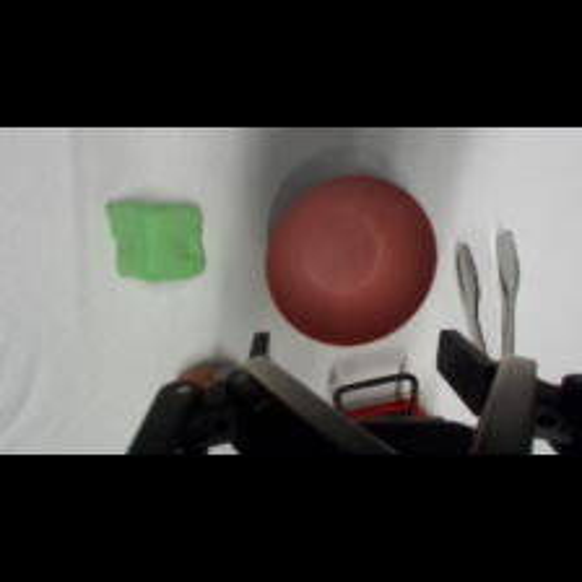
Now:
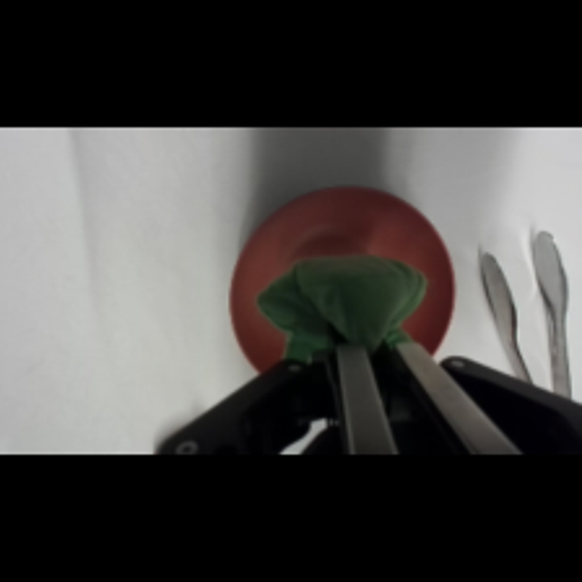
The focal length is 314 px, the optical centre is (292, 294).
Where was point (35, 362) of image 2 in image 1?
[86, 293]
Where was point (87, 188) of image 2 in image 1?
[153, 151]
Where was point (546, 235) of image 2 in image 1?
[508, 232]
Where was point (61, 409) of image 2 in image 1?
[103, 336]
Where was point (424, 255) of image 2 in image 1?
[416, 235]
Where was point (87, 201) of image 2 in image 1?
[151, 162]
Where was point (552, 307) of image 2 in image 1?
[507, 292]
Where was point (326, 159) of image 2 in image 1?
[348, 152]
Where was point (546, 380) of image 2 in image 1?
[497, 350]
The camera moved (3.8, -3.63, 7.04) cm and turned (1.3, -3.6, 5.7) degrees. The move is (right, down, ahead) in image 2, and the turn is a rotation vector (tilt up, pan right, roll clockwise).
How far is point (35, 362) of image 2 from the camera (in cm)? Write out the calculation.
Same point in image 1: (86, 293)
Lens distortion: small
Corrected for the turn = (86, 293) rotated by (-1.3, 3.6, -5.7) degrees = (114, 319)
Shift in x = 114 - 35 = 79 px
Pixels from centre = 114 - 292 = -178 px
Depth = (focal length * move right - pixels from centre * move ahead) / shift = (314 * 3.8 - (-178) * 7.04) / 79 = (1193.2 - (-1253.12)) / 79 = 2446.32 / 79 = 31.0 cm
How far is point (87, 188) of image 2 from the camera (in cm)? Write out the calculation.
Same point in image 1: (153, 151)
Lens distortion: small
Corrected for the turn = (153, 151) rotated by (-1.3, 3.6, -5.7) degrees = (165, 176)
Shift in x = 165 - 87 = 78 px
Pixels from centre = 165 - 292 = -127 px
Depth = (focal length * move right - pixels from centre * move ahead) / shift = (314 * 3.8 - (-127) * 7.04) / 78 = (1193.2 - (-894.08)) / 78 = 2087.28 / 78 = 26.8 cm
